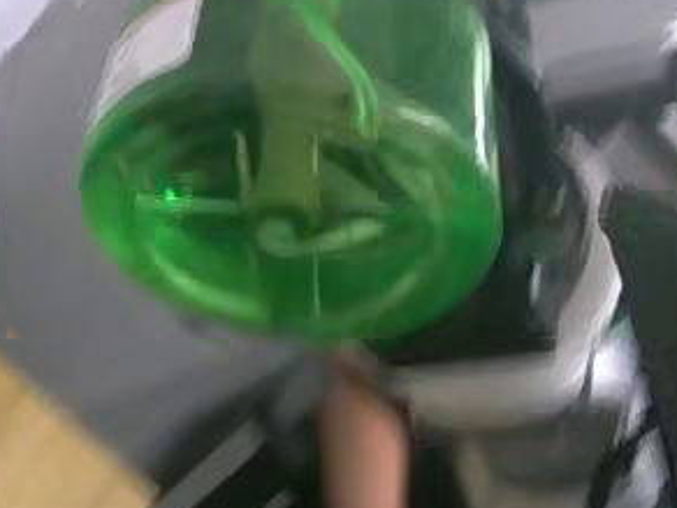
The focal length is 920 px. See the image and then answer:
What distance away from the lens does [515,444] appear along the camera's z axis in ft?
0.868

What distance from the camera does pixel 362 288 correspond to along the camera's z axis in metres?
0.129

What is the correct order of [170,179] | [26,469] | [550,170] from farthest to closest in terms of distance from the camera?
[26,469] → [550,170] → [170,179]

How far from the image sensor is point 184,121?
4.45 inches

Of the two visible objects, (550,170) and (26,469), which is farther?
(26,469)

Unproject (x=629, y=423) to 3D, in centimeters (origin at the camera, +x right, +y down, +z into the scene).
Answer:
(7.8, 4.5, 26.8)

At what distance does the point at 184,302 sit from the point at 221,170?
0.023 m

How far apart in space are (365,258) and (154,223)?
29 mm

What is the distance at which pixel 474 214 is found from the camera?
122 mm

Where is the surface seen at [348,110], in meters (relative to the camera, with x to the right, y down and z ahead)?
(0.001, -0.017, 0.110)

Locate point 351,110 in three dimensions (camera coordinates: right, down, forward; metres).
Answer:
(0.001, -0.017, 0.110)

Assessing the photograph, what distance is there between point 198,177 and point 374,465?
2.624ft

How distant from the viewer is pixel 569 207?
0.196 m

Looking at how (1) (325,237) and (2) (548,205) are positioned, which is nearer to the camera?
(1) (325,237)

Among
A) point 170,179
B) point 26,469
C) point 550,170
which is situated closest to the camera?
point 170,179

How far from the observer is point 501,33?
0.184m

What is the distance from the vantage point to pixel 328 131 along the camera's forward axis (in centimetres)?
11.2

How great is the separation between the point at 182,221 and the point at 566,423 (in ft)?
0.555

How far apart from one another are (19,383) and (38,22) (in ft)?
0.955

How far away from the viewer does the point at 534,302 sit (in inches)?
7.97

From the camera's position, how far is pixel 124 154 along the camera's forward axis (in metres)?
0.116

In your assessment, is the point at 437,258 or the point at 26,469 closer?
the point at 437,258
